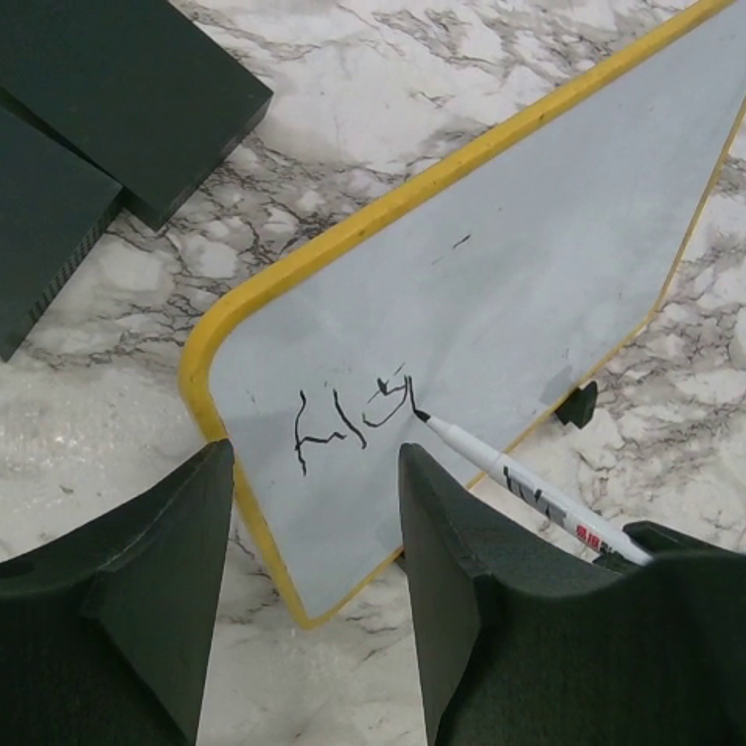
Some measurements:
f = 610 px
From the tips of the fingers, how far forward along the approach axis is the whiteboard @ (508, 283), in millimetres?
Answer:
84
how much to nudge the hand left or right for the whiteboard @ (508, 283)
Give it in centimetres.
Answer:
right by 6.6
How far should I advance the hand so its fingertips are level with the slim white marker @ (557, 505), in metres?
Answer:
0.015
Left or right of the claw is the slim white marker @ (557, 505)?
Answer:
right
